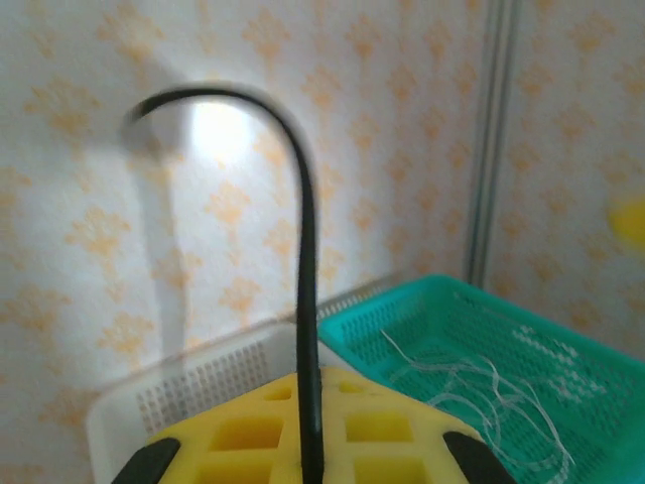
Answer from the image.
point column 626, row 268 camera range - 60 centimeters
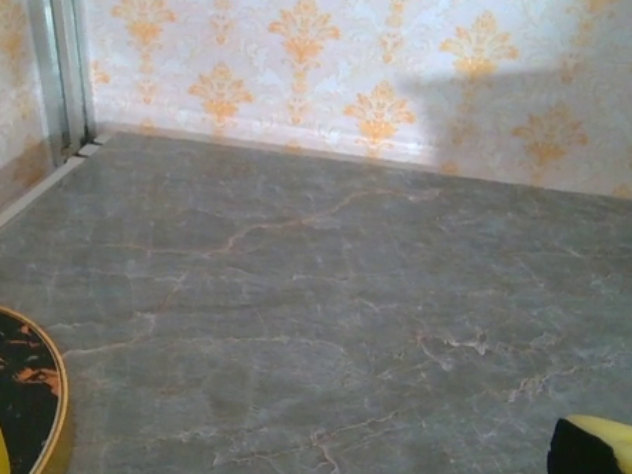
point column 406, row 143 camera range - 50 centimeters
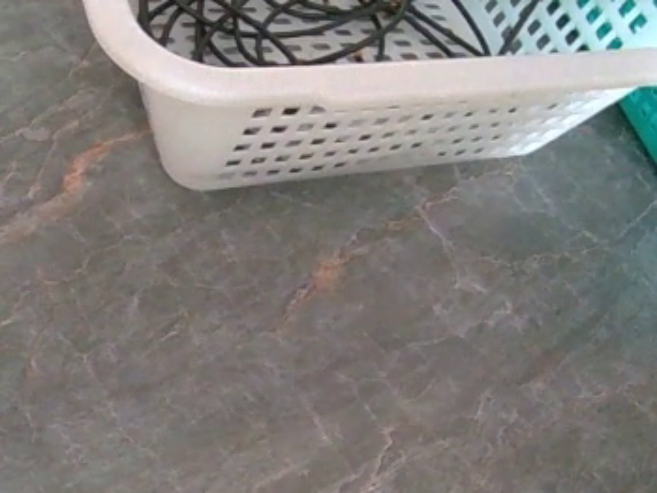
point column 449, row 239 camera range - 35 centimeters
